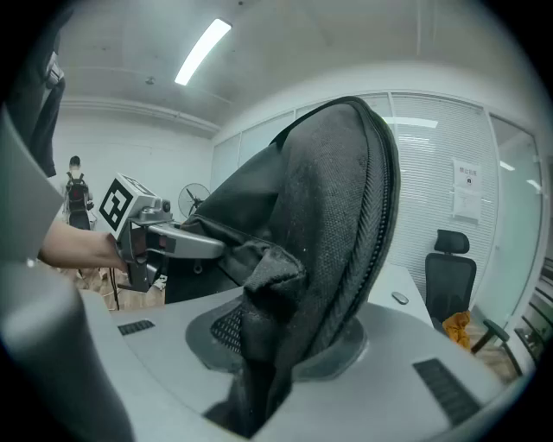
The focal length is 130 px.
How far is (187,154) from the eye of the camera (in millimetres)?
2298

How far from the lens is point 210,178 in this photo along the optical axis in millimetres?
2726

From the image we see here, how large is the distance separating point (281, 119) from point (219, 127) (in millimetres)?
1728

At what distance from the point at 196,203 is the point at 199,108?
2.156 m

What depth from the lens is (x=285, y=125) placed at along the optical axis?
146.1 cm

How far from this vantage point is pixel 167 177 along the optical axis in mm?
2096

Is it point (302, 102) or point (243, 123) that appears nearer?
point (302, 102)

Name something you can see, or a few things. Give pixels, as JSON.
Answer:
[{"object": "fabric", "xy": [267, 293]}]

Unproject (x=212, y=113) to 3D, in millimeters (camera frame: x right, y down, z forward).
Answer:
(-1492, -2446, 2338)

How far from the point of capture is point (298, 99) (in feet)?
4.240

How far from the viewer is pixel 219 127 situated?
7.837ft

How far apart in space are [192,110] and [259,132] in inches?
74.40

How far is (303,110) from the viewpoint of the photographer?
128.5 cm

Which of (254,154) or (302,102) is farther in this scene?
(254,154)

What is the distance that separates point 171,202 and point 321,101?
119.29 inches

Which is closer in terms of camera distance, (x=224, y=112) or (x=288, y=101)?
(x=288, y=101)

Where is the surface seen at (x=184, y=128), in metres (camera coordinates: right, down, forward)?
(-1.994, -1.971, 2.124)

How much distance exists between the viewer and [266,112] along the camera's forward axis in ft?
5.314
